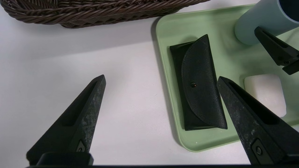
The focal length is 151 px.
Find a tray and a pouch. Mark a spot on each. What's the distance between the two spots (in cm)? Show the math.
Tray: pixel (210, 140), depth ~ 28.7 cm
Pouch: pixel (200, 86), depth ~ 26.2 cm
Offset in the image plane ~ 10.6 cm
Depth offset = 28.7 - 26.2 = 2.5 cm
Straight-line distance = sqrt(offset in the image plane**2 + depth offset**2) = sqrt(10.6**2 + 2.5**2) = 10.9 cm
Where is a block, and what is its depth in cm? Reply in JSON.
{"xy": [266, 93], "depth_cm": 28.2}
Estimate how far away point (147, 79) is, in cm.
29.0
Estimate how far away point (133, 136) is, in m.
0.274
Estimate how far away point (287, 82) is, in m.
0.322
